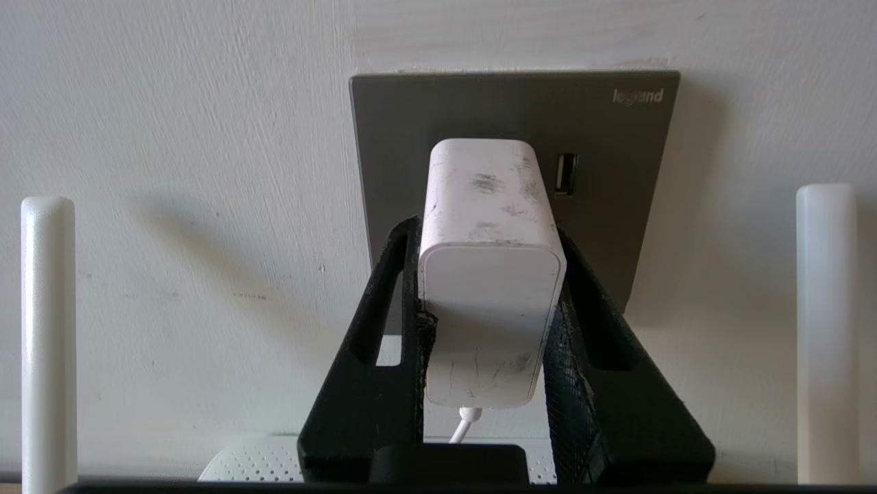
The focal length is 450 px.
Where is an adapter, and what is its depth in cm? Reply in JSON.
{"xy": [490, 274], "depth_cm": 9.0}
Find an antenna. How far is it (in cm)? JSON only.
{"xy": [48, 342], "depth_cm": 13.3}
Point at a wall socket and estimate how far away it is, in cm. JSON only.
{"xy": [617, 171], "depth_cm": 12.3}
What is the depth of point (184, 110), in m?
0.131
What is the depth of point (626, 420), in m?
0.068
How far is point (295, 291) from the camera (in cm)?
16.0
